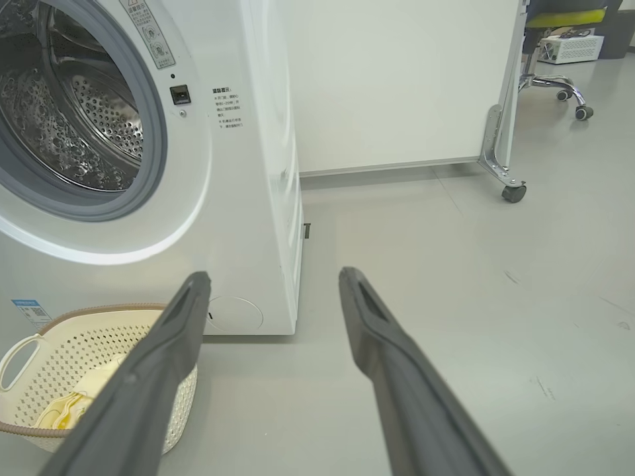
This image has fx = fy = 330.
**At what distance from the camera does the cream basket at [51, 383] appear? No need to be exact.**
0.50 m

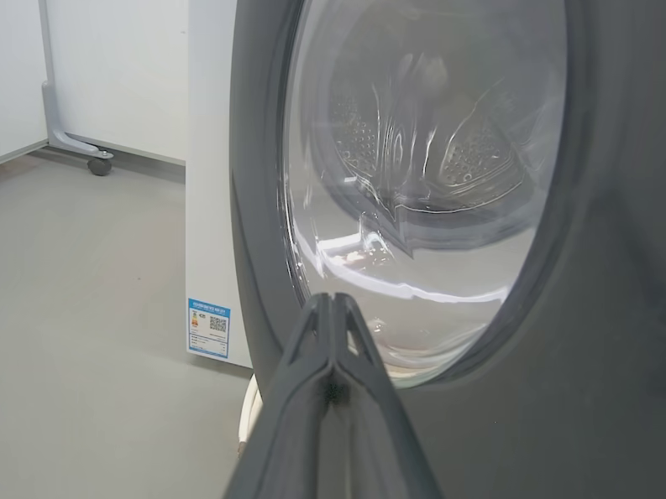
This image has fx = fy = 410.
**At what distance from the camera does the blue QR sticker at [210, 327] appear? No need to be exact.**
0.61 m

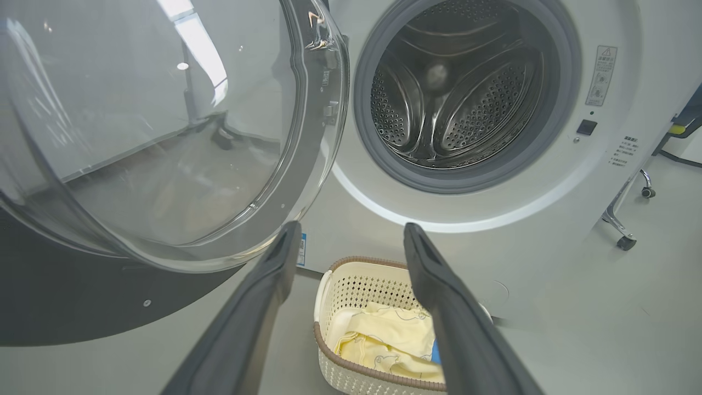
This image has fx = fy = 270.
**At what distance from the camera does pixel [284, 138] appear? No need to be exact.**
0.34 m

